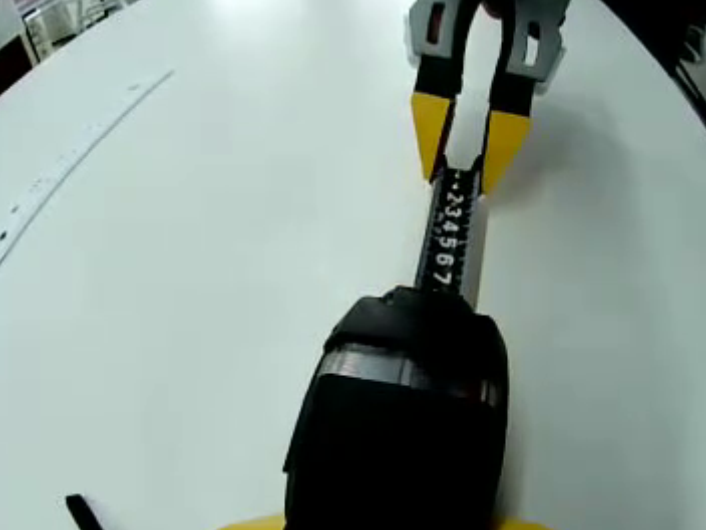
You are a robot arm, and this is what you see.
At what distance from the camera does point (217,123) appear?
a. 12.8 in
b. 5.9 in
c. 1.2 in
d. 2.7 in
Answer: a
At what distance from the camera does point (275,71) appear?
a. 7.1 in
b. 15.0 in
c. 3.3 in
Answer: b
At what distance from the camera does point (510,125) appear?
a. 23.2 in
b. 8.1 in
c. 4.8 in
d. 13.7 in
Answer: b
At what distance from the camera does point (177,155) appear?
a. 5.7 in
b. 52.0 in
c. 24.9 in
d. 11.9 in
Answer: d
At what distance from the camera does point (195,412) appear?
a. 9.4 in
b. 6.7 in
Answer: b
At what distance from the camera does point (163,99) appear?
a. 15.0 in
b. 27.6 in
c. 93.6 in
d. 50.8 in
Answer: a
